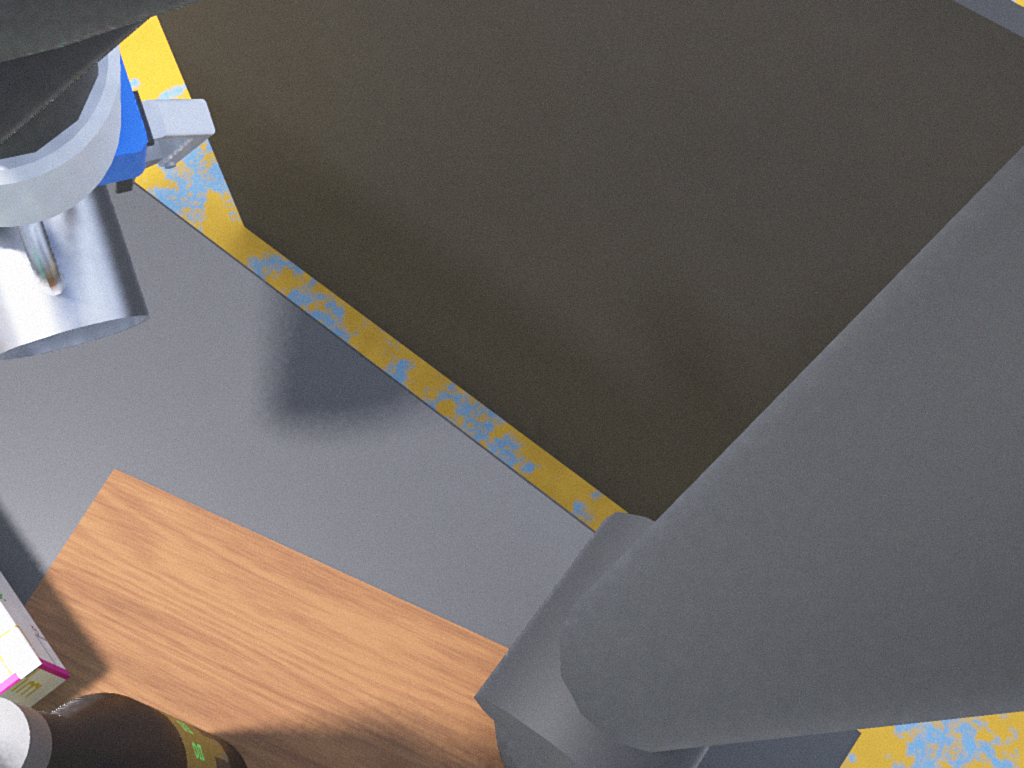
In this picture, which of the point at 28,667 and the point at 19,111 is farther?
the point at 28,667

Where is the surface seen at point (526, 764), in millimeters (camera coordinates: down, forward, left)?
(182, 497, -7)

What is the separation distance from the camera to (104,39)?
209 millimetres

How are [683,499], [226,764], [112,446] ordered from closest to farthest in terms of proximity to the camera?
1. [683,499]
2. [226,764]
3. [112,446]

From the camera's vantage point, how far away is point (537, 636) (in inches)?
14.93

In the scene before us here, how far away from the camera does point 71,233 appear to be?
442mm

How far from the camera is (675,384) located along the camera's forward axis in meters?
1.142

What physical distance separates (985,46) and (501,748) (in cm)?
46.0

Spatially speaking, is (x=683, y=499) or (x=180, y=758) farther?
(x=180, y=758)

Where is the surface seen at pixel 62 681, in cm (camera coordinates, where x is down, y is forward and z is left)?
(15.6, 54.6, 23.6)

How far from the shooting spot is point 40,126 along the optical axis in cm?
25.7

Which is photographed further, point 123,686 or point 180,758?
point 123,686

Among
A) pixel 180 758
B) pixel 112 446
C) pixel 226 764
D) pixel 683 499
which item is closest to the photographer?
pixel 683 499

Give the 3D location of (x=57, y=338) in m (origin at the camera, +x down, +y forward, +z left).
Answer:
(-0.022, 0.493, 0.216)

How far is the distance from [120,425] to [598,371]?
72.4cm

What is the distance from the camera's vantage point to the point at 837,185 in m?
0.739

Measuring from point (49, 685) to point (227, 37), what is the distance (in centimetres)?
91.4

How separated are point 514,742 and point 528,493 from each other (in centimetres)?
14.4

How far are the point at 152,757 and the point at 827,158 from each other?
22.55 inches

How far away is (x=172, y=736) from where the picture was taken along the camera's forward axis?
1.357 feet

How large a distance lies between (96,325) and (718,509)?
398 mm

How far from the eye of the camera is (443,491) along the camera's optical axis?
1.947 ft

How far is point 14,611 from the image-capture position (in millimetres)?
538
